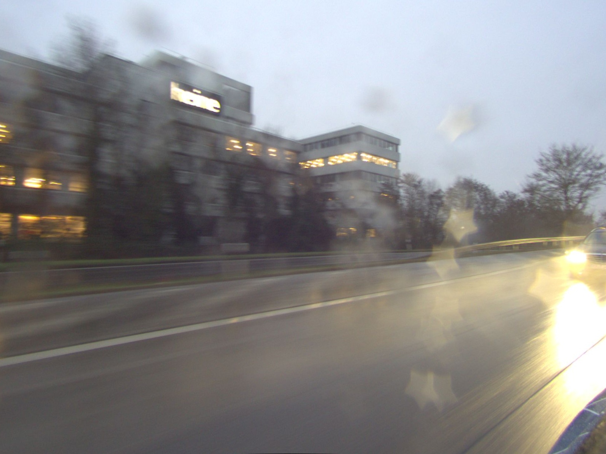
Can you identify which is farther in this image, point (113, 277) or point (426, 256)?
point (426, 256)

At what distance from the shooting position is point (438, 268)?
13.2 m

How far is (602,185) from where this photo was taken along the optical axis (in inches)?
1468

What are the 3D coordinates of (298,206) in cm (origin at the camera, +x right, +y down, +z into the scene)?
(-42, -176, 3359)

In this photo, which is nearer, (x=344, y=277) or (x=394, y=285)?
(x=394, y=285)

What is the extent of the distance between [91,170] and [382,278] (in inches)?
908

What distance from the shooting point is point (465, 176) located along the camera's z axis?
61.3 meters

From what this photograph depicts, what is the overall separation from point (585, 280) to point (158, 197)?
2326cm

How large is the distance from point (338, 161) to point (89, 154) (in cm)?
5438

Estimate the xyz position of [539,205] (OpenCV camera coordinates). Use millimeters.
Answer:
(25589, -2257, 41425)

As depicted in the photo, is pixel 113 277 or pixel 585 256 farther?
pixel 113 277

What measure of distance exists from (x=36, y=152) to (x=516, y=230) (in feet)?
254

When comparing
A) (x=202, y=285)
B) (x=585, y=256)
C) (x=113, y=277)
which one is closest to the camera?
(x=202, y=285)

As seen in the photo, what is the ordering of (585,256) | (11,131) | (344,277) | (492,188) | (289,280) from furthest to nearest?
1. (492,188)
2. (11,131)
3. (585,256)
4. (344,277)
5. (289,280)

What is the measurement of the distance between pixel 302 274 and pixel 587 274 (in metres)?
8.55

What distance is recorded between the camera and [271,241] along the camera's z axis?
32.0m

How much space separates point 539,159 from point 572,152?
291 centimetres

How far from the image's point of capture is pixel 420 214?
51.5m

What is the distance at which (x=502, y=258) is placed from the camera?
17.3 m

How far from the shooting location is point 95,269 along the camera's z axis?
15.4 metres

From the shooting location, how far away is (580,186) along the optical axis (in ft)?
121

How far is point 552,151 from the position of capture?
37546mm

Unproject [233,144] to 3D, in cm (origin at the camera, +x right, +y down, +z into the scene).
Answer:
(-524, -595, 2792)
